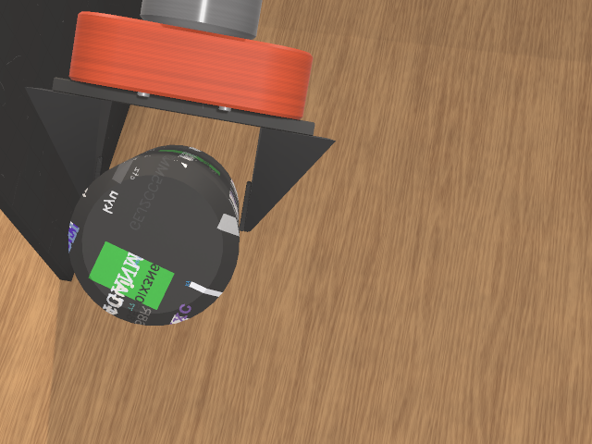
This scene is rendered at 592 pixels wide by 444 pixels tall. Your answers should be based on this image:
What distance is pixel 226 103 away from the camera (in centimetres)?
38.2

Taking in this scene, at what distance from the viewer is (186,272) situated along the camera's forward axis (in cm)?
34.0

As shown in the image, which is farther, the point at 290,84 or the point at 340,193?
the point at 340,193

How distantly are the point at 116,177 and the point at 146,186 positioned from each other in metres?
0.012

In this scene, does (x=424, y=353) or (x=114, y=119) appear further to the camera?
(x=114, y=119)

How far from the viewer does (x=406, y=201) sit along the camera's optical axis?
1.513 m

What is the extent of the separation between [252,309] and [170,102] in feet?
3.531

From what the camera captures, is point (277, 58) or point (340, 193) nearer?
point (277, 58)

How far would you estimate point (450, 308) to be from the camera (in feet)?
4.676

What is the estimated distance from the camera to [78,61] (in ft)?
1.259

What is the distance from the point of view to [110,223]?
0.336 meters

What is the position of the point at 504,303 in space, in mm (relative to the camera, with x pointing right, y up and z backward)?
(318, -125, -1420)

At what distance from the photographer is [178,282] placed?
1.117ft

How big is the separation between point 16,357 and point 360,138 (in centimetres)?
66.1

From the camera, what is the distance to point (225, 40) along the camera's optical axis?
1.243ft

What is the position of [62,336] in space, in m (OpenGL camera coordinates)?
(-0.368, -0.180, -1.468)

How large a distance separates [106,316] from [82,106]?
44.41 inches
